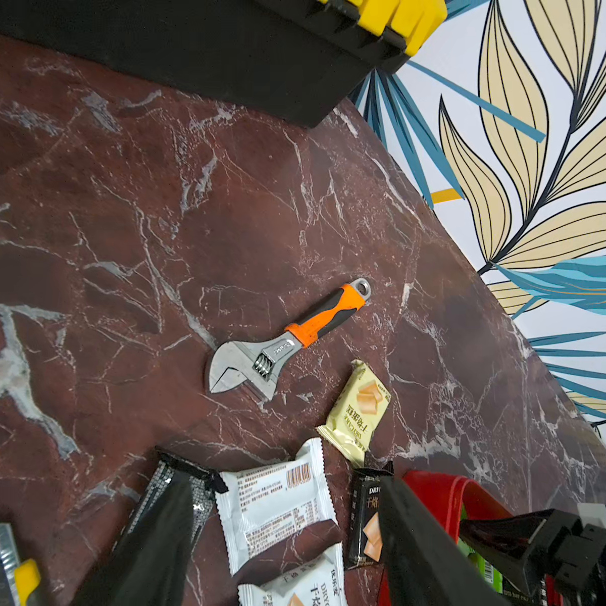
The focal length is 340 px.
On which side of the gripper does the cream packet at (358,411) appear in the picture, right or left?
right
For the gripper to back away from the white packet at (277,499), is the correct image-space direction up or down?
up
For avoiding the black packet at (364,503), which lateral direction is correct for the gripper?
left
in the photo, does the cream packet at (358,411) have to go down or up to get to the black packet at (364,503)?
down
